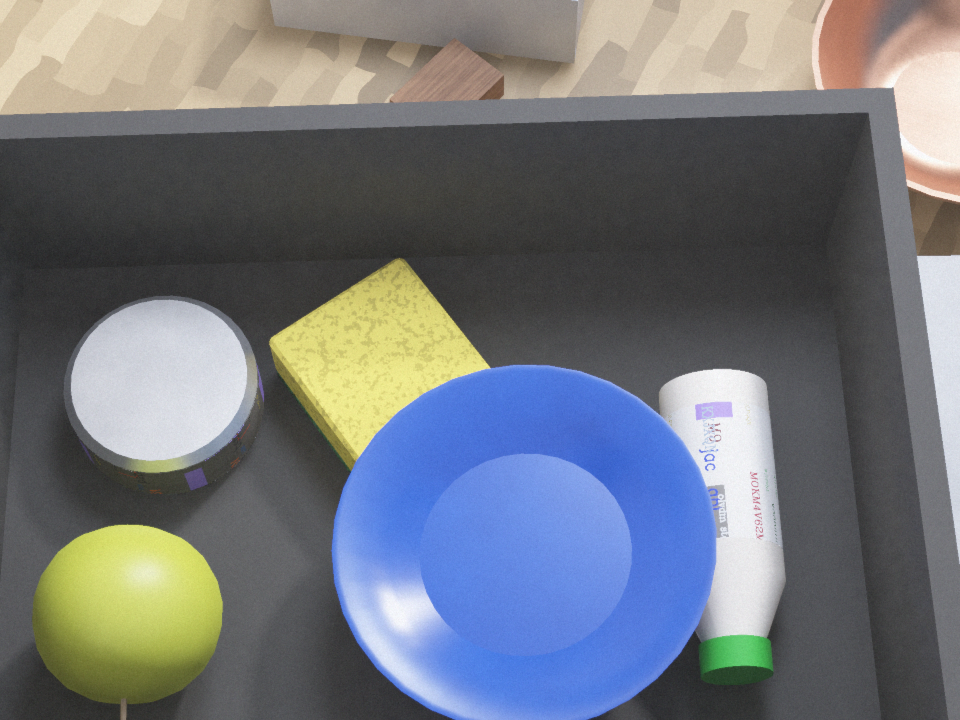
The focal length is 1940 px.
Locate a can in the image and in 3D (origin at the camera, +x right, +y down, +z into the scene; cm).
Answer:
(164,394), at (-13.7, 1.5, 84.3)

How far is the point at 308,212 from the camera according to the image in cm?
86.7

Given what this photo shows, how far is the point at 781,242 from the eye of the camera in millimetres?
906

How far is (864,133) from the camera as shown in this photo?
2.666 feet

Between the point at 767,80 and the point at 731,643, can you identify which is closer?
the point at 731,643

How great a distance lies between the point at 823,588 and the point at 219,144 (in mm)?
321

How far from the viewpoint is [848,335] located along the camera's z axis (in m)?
0.861

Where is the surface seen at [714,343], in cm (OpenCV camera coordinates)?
(10.8, -0.8, 88.9)

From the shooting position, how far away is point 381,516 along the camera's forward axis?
806 millimetres

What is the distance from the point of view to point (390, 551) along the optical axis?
0.802 metres

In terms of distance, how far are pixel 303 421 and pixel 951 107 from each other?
1.144 ft

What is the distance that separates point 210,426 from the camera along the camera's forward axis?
0.836 meters

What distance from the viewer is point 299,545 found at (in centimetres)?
85.0

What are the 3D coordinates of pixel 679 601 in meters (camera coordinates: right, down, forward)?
(0.080, 0.097, 0.777)

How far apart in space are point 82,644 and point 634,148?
30.7 centimetres

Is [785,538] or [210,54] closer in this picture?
[785,538]

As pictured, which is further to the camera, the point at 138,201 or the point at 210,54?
the point at 210,54

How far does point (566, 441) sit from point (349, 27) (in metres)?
0.263
